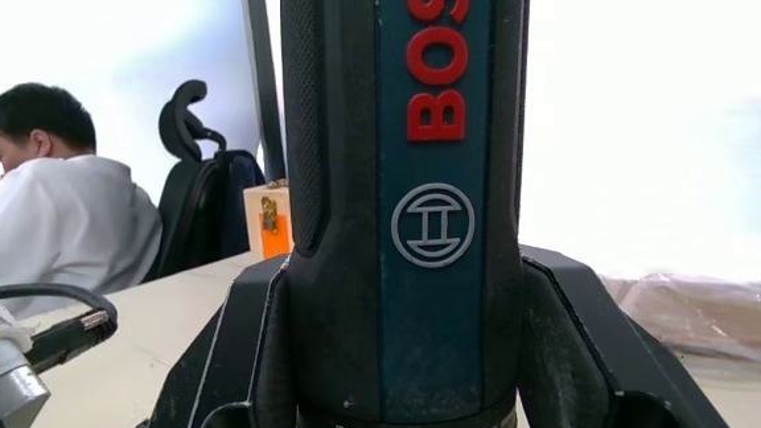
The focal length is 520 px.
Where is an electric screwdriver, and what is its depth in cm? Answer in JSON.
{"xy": [403, 28], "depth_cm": 6.2}
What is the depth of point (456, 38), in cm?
6.2
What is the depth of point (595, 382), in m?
0.060
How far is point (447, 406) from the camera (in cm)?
7.6
